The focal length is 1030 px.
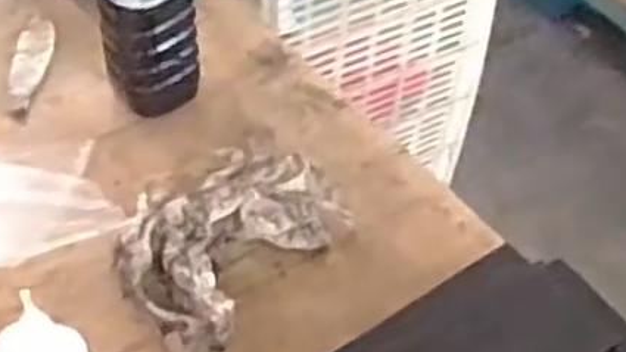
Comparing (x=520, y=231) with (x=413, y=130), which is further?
(x=520, y=231)

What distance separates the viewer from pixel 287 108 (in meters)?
0.740

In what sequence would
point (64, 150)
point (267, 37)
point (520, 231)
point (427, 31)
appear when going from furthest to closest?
1. point (520, 231)
2. point (427, 31)
3. point (267, 37)
4. point (64, 150)

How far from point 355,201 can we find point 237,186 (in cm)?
10.1

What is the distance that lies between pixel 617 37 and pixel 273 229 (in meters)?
1.477

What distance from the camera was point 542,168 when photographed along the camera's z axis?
65.24 inches

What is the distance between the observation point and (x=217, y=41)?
31.00 inches

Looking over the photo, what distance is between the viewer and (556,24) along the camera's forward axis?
2069 millimetres

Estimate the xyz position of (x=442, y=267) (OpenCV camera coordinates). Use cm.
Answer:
(8.2, 5.8, 64.9)

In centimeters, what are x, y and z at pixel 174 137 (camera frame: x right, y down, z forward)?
(-9.7, -2.7, 72.1)

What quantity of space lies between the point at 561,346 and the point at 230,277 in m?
0.203

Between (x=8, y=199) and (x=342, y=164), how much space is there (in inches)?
9.28

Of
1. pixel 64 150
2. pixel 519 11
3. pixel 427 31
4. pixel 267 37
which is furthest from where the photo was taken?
pixel 519 11

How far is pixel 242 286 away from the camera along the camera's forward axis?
24.81 inches

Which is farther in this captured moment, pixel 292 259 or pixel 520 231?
pixel 520 231

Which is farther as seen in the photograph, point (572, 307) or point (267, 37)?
point (267, 37)

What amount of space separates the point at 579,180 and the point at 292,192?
110.9 centimetres

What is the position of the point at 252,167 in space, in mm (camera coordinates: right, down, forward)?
(-36, -5, 617)

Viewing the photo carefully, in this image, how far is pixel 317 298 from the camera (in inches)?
24.71

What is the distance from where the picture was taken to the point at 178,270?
57.5cm

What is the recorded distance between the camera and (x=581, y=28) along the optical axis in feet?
6.682

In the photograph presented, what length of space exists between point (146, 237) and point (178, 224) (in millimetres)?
20

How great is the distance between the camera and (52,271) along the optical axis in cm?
63.1
